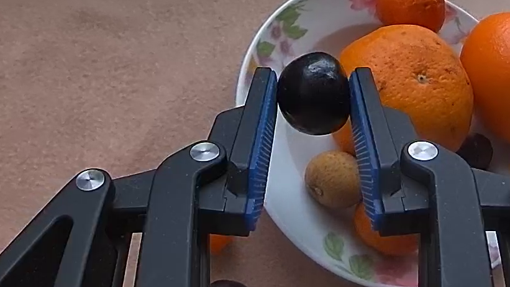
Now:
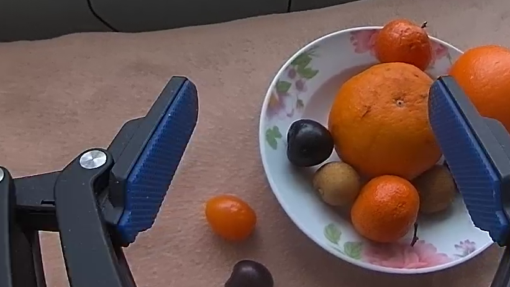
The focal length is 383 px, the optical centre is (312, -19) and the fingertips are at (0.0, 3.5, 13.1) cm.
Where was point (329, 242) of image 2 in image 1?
[330, 258]
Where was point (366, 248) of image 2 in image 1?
[376, 263]
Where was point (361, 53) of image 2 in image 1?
[359, 10]
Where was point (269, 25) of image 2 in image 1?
out of view
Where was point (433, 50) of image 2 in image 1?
[445, 12]
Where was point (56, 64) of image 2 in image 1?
out of view
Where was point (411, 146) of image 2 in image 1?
[436, 133]
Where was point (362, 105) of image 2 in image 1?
[375, 79]
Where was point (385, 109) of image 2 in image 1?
[405, 85]
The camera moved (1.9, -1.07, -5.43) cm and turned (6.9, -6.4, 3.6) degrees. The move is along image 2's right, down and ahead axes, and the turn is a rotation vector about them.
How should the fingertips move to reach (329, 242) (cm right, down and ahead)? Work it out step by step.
In image 1: (330, 258)
Lens distortion: significant, but it mostly cancels in the depth
With the camera's turn undone = (330, 258) rotated by (-6.9, 6.4, -3.6) degrees = (399, 337)
Parallax in y = 337 − 242 = 95 px
Pixels from centre = 337 − (-19) = 356 px
Depth = (focal length × move down − pixels from centre × move ahead) ÷ parallax = (383 × (-1.07) − 356 × (-5.43)) ÷ 95 = (-409.81 − (-1933.08)) ÷ 95 = 1523.27 ÷ 95 = 16.0 cm
Right of the camera ≈ 0.8 cm
Down from the camera ≈ 13.2 cm
From the fingertips = (right, down, depth) − fingertips = (0.8, 13.2, 16.0) − (0.0, 3.5, 13.1) = (0.8, 9.7, 2.9) cm
Between the fingers? no
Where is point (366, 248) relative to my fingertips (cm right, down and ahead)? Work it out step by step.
In image 1: (376, 263)
Lens distortion: significant, but it mostly cancels in the depth
With the camera's turn undone = (376, 263) rotated by (-6.9, 6.4, -3.6) degrees = (452, 345)
Parallax in y = 345 − 248 = 97 px
Pixels from centre = 345 − (-19) = 364 px
Depth = (focal length × move down − pixels from centre × move ahead) ÷ parallax = (383 × (-1.07) − 364 × (-5.43)) ÷ 97 = (-409.81 − (-1976.52)) ÷ 97 = 1566.71 ÷ 97 = 16.2 cm
Right of the camera ≈ 2.8 cm
Down from the camera ≈ 13.9 cm
From the fingertips = (right, down, depth) − fingertips = (2.8, 13.9, 16.2) − (0.0, 3.5, 13.1) = (2.8, 10.4, 3.1) cm
Between the fingers? no
